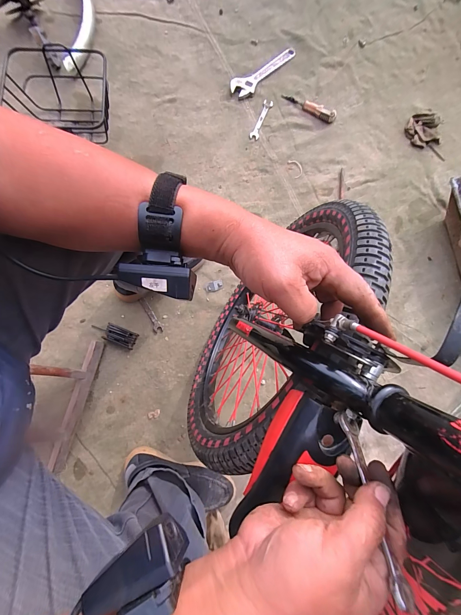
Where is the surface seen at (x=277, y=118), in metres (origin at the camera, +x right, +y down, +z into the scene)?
(0.148, -0.590, 0.846)

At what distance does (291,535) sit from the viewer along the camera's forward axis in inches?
7.01

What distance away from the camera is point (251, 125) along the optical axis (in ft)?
2.750

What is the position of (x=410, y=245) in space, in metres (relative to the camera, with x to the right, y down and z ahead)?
(0.544, -0.186, 0.819)

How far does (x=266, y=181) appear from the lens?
0.831 meters

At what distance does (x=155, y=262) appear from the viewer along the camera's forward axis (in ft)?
0.828

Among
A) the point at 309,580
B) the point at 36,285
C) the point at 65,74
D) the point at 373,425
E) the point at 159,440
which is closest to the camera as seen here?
the point at 309,580

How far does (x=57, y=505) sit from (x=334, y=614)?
1.023 feet

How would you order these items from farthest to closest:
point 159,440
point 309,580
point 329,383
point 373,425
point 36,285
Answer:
point 159,440 > point 36,285 > point 329,383 > point 373,425 > point 309,580

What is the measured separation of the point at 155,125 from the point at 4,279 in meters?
0.756

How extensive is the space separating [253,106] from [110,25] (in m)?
0.559

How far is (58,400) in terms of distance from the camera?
69.1cm

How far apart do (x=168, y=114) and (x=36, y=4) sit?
60.5 centimetres

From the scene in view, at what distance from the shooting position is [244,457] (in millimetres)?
318

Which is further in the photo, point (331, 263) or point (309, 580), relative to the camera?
point (331, 263)

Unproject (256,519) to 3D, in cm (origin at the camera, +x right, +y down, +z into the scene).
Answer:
(2.0, 16.5, 21.2)

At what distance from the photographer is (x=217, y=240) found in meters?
0.236

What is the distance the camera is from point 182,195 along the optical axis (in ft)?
0.758

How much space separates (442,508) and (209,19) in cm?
127.1

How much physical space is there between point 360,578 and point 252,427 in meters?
0.166

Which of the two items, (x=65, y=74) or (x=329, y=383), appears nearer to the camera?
(x=329, y=383)

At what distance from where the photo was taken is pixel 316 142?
2.767 feet

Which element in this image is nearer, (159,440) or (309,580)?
(309,580)
